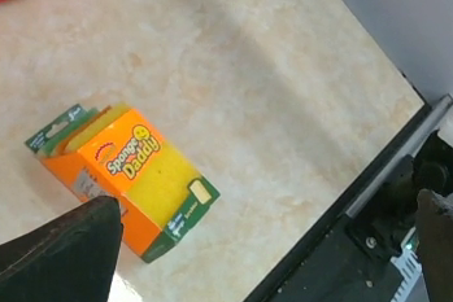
Would the light Sponge Daddy box seen at <109, 152> sit on the right once the photo is rotated through 180 degrees?
Yes
To spot the light Sponge Daddy box seen at <109, 152> near the beginning of an edge-to-edge sweep of the photo, should the sweep begin at the right or left edge?
Left
